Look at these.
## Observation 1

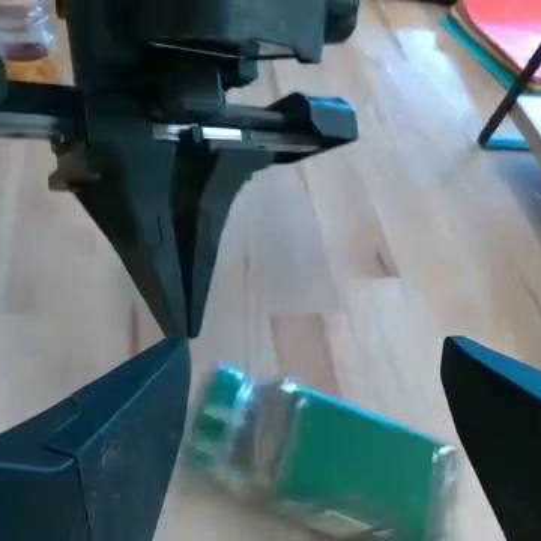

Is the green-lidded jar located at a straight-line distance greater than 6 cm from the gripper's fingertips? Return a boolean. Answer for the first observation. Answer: True
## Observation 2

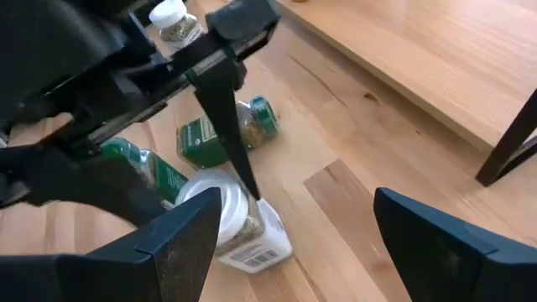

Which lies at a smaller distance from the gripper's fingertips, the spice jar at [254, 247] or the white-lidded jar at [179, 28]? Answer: The spice jar
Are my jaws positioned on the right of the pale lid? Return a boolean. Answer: True
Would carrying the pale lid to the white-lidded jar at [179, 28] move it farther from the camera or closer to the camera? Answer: Farther
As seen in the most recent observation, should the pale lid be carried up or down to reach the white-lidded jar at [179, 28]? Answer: Up
